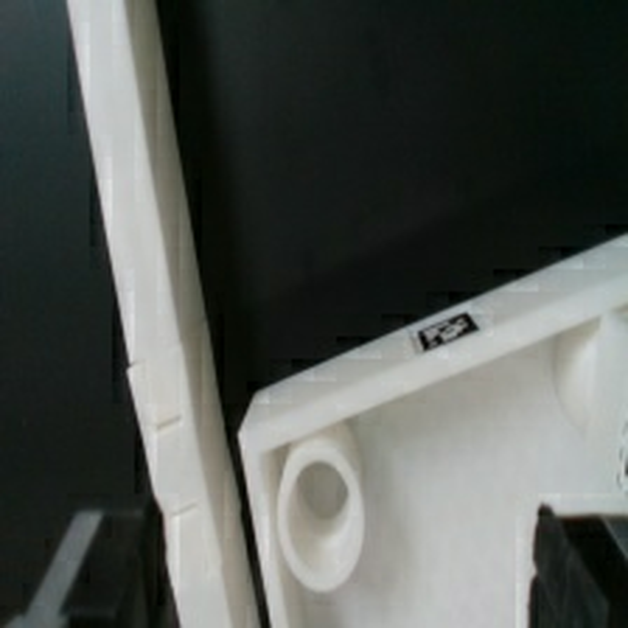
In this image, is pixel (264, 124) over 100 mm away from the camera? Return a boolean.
True
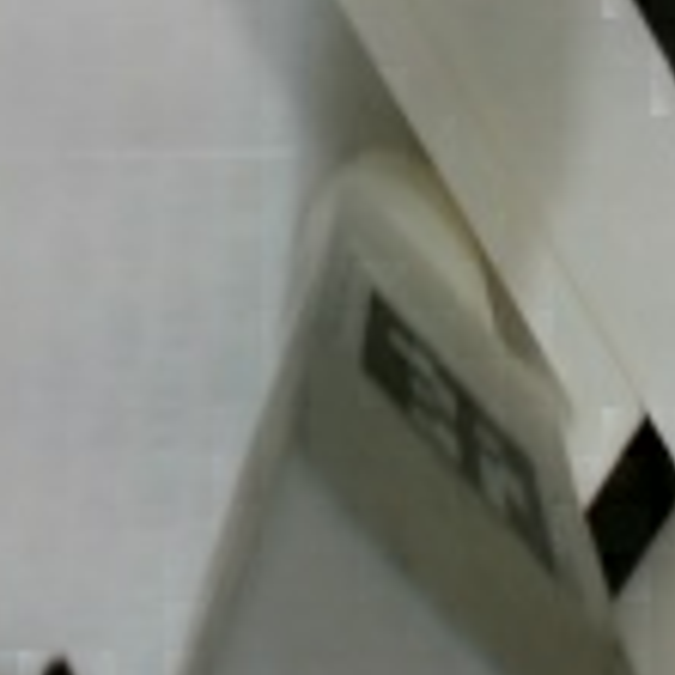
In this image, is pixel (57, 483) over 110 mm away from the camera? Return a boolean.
True
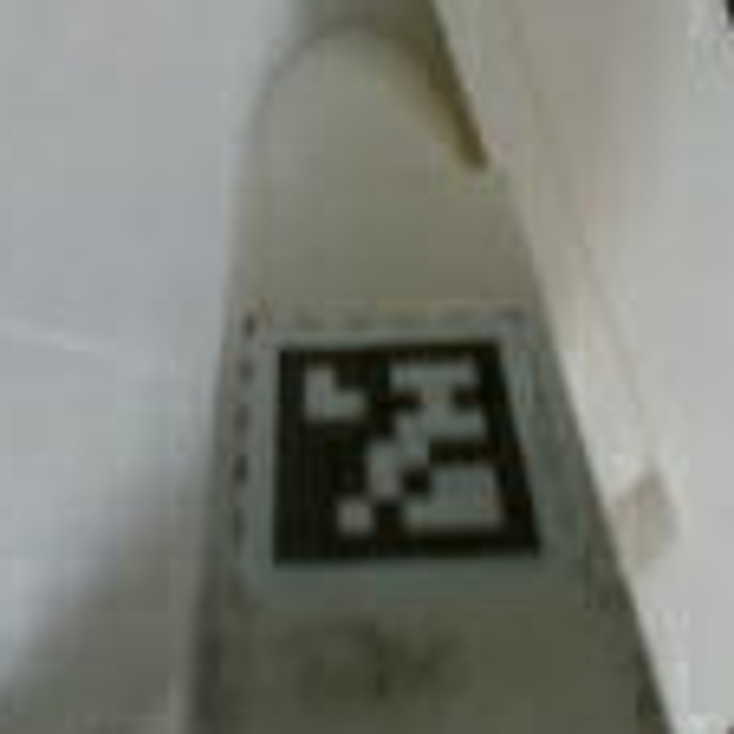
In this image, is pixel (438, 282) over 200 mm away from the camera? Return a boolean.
False
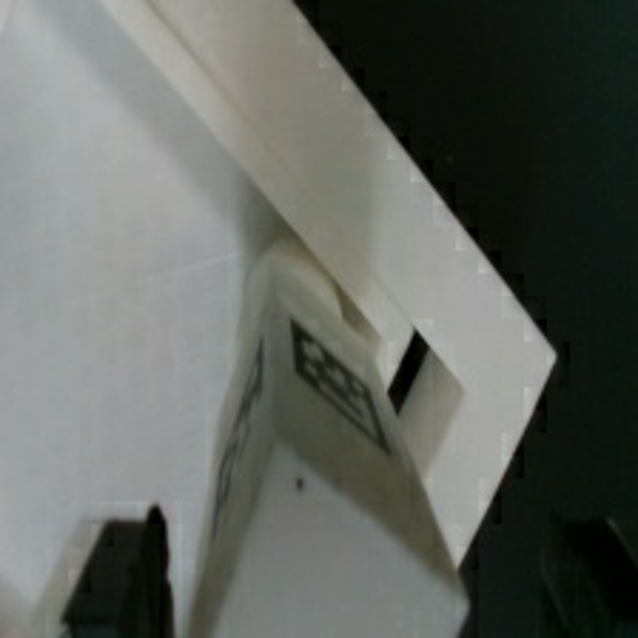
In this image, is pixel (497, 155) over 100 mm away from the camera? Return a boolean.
True
